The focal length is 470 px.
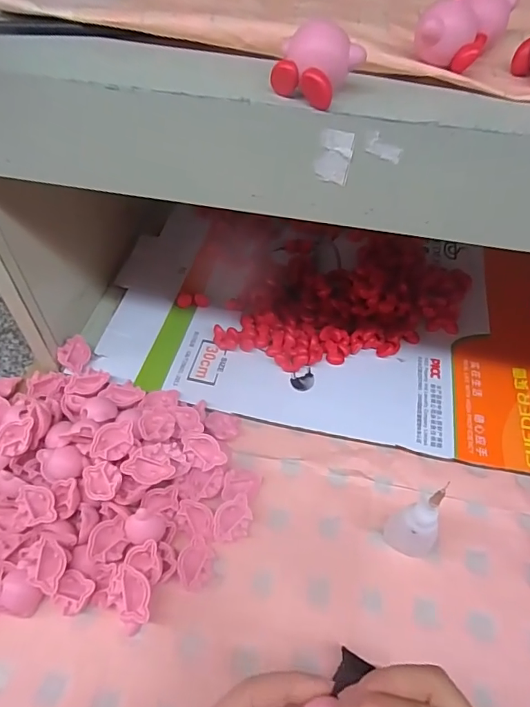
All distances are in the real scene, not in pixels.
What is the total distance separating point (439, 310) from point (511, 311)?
0.268 feet

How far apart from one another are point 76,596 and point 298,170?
12.41 inches

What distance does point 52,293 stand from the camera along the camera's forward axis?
41.3 cm

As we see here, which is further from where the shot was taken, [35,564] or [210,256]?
[210,256]

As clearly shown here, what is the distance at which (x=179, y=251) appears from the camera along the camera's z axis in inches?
21.21

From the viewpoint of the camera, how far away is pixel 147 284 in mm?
505

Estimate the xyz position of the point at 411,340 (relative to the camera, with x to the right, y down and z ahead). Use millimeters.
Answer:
(147, -13, 474)

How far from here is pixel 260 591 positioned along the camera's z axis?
0.35 metres

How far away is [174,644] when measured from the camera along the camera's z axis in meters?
0.33

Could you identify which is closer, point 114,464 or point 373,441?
point 114,464

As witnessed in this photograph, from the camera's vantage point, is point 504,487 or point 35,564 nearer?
point 35,564

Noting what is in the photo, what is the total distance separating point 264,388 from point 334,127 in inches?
10.15

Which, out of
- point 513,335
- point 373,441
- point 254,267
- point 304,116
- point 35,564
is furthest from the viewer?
point 254,267

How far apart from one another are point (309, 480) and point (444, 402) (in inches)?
5.74

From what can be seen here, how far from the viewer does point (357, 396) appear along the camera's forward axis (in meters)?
0.43

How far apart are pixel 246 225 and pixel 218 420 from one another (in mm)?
257

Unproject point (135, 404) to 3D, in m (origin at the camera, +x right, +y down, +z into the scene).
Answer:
(-0.111, 0.044, 0.405)

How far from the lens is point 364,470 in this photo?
1.322 feet

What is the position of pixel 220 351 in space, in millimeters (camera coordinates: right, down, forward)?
(-43, -2, 460)

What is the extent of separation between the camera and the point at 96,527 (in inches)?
13.70

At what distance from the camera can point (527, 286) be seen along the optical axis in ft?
1.69

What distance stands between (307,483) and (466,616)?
0.479 feet

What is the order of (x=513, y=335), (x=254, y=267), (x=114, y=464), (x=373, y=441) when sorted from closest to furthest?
(x=114, y=464), (x=373, y=441), (x=513, y=335), (x=254, y=267)
